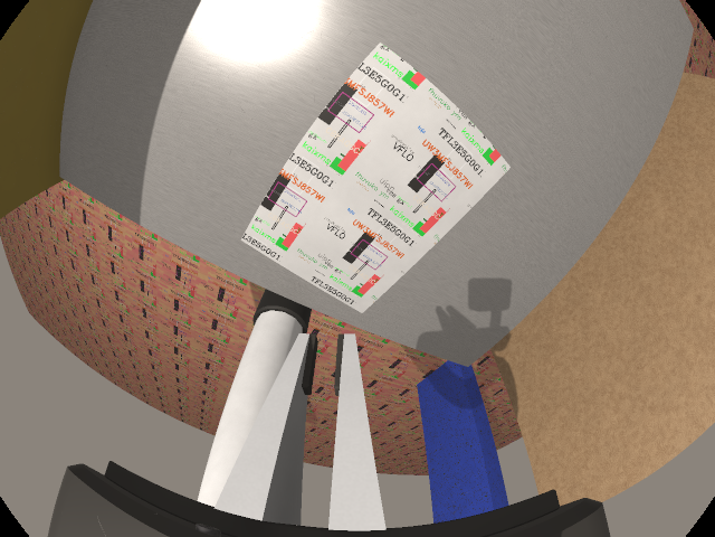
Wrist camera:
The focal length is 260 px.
How big is the gap between the gripper tips and point (251, 264)? Answer: ~0.300 metres
In the left-right direction, how far is the sheet of paper @ (374, 182) from the fingers? Answer: 0.030 metres right
Forward gap along the approach axis between gripper tips and the sheet of paper @ (374, 182)? Answer: ~0.234 metres
